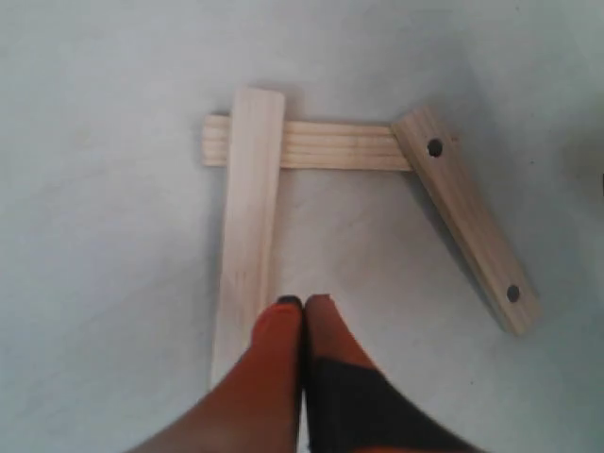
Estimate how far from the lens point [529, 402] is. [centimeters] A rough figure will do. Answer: 21 centimeters
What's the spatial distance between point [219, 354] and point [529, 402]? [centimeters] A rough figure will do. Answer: 14 centimeters
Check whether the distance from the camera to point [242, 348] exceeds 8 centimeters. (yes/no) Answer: Yes
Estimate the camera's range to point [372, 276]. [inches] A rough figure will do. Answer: 7 inches
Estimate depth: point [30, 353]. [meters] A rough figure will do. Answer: 0.14 meters
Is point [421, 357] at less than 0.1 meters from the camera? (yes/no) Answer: No
